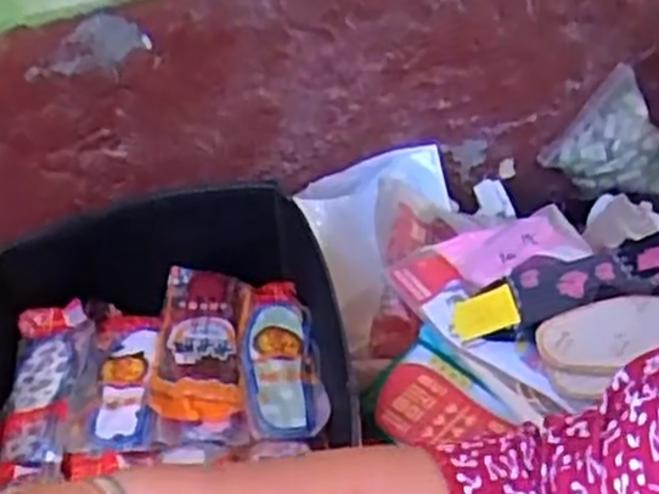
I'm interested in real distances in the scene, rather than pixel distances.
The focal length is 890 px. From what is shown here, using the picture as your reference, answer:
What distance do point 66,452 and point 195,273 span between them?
24.2cm

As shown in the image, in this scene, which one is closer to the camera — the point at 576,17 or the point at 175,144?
the point at 175,144

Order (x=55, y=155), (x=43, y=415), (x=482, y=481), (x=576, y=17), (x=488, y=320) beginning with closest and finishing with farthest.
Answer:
(x=482, y=481)
(x=488, y=320)
(x=43, y=415)
(x=55, y=155)
(x=576, y=17)

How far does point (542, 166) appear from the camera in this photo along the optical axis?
148.4cm

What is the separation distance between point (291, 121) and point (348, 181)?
11.6cm

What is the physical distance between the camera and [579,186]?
4.827ft

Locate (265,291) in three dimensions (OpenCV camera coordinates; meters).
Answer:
(-0.069, 0.048, 0.968)

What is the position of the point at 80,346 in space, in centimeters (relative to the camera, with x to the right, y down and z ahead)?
(-24.9, 9.9, 89.8)

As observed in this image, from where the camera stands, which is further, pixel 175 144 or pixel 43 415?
pixel 175 144

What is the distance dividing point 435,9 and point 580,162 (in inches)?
15.21

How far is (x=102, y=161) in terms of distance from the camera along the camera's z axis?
1.100 metres

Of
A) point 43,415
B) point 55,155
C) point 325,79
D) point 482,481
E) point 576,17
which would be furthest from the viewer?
point 576,17

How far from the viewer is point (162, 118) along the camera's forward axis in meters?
1.117

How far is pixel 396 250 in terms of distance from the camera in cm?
107.4

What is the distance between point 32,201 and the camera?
1.078 m

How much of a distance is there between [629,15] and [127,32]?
80.5cm

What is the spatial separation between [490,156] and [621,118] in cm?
23.2

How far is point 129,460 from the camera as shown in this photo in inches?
30.90

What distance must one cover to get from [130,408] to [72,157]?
1.280 ft

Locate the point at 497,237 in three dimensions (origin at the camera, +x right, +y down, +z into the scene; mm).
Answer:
(152, -8, 796)

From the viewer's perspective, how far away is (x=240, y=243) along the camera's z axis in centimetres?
95.5

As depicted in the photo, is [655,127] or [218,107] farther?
[655,127]

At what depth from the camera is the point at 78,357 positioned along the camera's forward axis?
88.4 cm
